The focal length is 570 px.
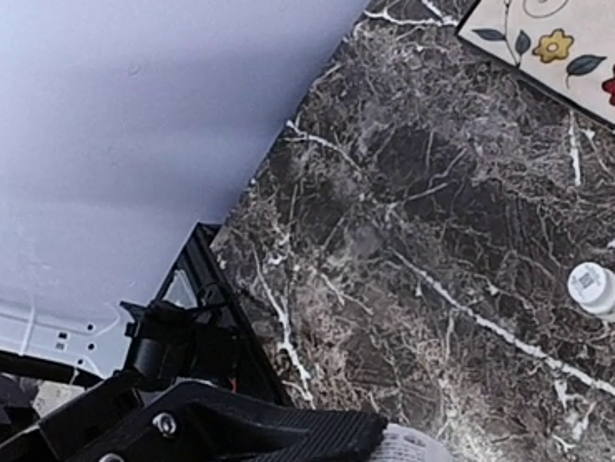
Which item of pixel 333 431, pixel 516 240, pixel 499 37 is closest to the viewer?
pixel 333 431

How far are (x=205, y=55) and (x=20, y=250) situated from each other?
353 mm

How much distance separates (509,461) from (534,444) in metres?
0.023

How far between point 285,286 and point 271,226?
8.2cm

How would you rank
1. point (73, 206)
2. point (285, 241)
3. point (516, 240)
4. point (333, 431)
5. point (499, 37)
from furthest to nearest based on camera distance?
1. point (73, 206)
2. point (285, 241)
3. point (499, 37)
4. point (516, 240)
5. point (333, 431)

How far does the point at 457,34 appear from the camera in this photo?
488 mm

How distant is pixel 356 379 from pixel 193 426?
36.1 cm

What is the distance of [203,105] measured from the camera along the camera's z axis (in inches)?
26.73

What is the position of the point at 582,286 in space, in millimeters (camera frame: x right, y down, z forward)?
(162, 32, 308)

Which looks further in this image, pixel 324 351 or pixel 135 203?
pixel 135 203

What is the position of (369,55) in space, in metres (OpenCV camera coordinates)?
(0.066, -0.193, 0.604)

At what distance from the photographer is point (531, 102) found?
43.0cm

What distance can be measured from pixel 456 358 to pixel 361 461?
13.35 inches

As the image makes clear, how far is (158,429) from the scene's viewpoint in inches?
5.42

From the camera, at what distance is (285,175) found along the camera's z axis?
2.147ft

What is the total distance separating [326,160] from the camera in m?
0.606

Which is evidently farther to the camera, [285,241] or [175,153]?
[175,153]

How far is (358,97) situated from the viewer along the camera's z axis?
1.962ft

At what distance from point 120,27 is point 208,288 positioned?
0.329 metres

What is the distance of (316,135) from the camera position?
24.87 inches

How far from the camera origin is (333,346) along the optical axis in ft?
1.709

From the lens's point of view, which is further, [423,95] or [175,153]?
[175,153]

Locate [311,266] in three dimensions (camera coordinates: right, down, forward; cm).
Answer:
(0.4, 3.6, 57.5)
